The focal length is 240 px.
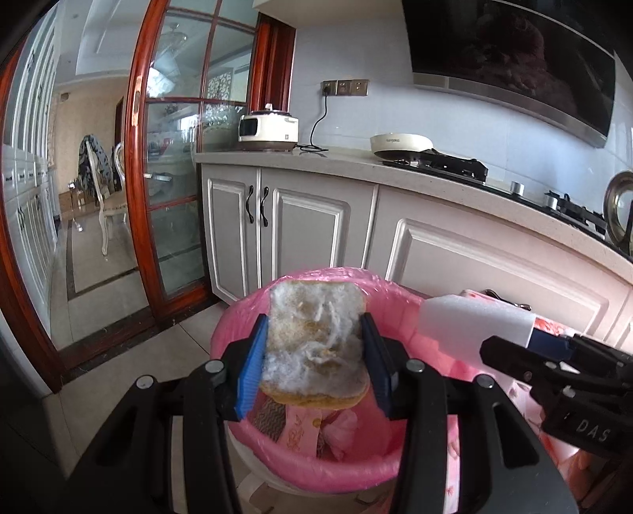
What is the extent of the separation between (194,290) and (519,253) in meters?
1.398

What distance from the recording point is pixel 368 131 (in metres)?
1.025

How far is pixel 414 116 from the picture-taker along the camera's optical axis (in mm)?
874

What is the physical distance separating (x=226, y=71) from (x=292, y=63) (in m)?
0.390

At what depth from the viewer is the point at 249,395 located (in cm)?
7.6

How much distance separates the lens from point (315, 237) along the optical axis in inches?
26.88

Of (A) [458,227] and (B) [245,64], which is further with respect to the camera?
(B) [245,64]

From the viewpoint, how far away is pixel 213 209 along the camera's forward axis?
934 mm

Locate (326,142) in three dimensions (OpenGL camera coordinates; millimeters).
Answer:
(56, 609, -1163)

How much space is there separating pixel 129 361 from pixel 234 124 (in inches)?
52.13

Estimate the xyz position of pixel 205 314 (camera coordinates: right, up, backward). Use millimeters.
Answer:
(-593, -291, -1204)

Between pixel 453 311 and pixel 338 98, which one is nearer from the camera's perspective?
pixel 453 311

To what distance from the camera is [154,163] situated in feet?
2.820

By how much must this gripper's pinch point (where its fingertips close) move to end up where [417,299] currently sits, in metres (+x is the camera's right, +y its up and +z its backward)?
(0.121, -0.012, -0.142)

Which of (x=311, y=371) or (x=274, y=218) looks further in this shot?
(x=274, y=218)

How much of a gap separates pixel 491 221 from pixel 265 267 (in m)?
0.715

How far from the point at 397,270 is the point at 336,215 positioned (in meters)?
0.208

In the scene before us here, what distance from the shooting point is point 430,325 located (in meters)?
0.158

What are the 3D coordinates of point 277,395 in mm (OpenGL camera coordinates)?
(-17, -60, -97)

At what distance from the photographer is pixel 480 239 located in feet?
1.398

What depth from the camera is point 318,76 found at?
103.9 centimetres

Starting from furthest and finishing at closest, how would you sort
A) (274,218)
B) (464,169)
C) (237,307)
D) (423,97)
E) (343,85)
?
(343,85), (423,97), (274,218), (464,169), (237,307)

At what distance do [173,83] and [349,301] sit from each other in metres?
1.240

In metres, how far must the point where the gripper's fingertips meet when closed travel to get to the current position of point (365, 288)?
0.186

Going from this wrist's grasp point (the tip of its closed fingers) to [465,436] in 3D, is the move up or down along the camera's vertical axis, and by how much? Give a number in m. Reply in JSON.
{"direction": "down", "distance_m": 0.023}

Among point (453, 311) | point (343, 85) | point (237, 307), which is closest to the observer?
point (453, 311)

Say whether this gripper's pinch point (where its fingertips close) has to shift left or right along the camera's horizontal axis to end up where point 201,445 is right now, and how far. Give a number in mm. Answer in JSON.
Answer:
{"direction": "left", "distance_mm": 28}
